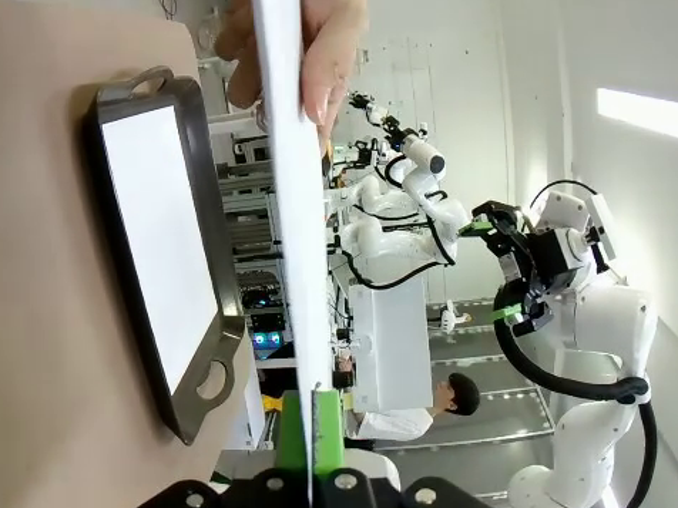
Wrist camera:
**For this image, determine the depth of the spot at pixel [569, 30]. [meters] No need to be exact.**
3.3 metres or so.

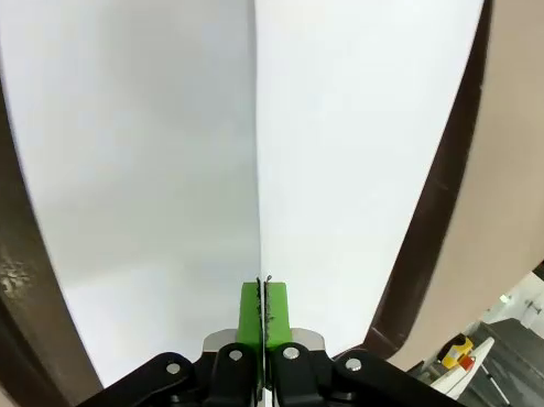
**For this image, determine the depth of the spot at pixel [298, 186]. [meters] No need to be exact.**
0.2 metres or so.

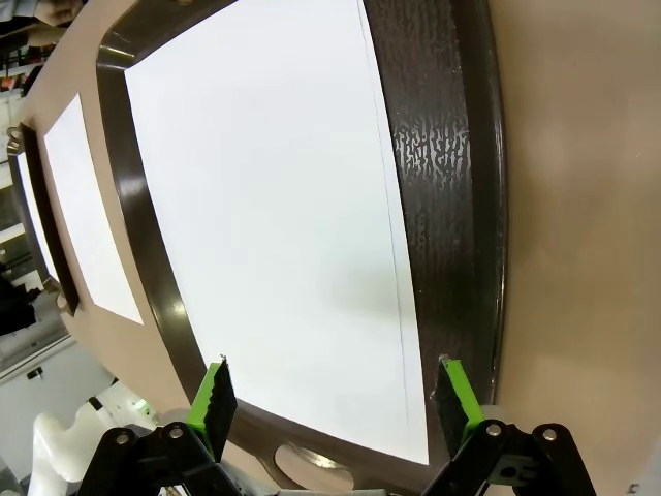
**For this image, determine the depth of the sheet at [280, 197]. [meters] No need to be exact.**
0.2 metres or so.

